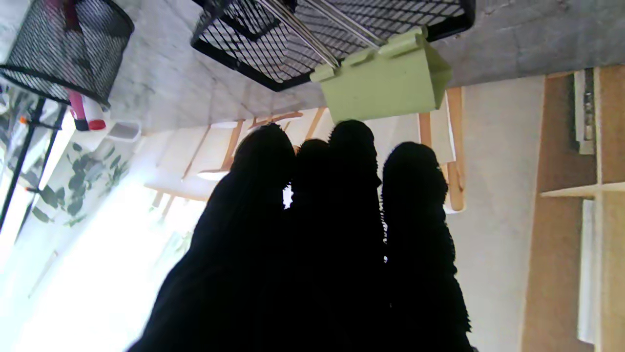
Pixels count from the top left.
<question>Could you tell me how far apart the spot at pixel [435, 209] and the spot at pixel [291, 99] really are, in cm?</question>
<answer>Around 33.2 centimeters.</answer>
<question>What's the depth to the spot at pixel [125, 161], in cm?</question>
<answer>Around 84.4 centimeters.</answer>
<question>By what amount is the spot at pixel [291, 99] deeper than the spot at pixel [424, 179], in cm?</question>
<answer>Around 30.3 centimeters.</answer>
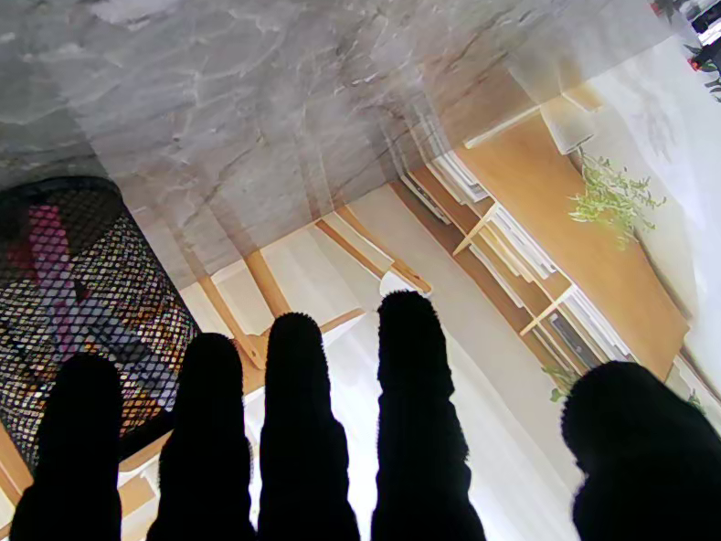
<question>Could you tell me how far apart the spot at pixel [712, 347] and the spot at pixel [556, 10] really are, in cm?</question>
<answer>Around 53.1 centimeters.</answer>
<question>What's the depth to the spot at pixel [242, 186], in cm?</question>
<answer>Around 30.1 centimeters.</answer>
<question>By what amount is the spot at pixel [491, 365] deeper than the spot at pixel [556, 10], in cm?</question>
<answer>Around 16.7 centimeters.</answer>
